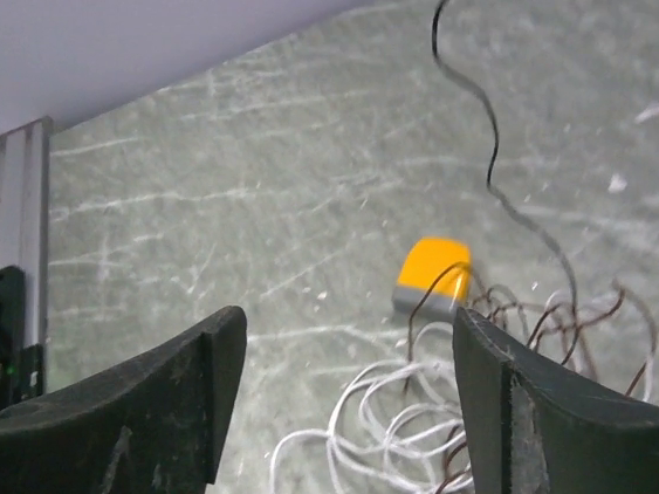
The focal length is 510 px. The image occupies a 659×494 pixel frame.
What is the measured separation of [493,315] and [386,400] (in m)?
0.086

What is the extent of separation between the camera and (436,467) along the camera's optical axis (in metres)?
0.278

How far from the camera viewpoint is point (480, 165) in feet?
1.258

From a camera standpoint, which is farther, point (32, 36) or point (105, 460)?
point (32, 36)

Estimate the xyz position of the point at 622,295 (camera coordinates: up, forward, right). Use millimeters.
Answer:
(-30, 301, 182)

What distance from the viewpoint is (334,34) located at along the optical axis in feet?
1.711

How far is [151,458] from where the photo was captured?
3.43 inches

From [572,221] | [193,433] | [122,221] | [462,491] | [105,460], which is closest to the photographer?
[105,460]

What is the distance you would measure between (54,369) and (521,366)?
0.384 meters

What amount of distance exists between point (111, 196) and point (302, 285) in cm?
21.8

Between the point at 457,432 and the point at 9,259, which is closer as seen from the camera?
the point at 457,432

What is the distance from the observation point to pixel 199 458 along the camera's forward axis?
4.36 inches

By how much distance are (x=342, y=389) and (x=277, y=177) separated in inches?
7.60

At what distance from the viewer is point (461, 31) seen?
1.556 ft

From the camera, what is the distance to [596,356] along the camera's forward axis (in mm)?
286

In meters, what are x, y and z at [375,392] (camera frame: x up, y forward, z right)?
(-0.090, 0.310, 0.028)

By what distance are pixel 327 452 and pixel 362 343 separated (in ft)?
0.231

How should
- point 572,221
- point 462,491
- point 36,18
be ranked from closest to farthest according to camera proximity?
1. point 462,491
2. point 572,221
3. point 36,18

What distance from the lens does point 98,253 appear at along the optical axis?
0.439m

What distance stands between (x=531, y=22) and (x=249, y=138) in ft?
0.918

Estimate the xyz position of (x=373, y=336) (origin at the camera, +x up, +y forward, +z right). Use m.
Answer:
(-0.059, 0.331, 0.029)

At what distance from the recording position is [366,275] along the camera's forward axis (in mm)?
358

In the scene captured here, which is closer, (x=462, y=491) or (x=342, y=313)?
(x=462, y=491)
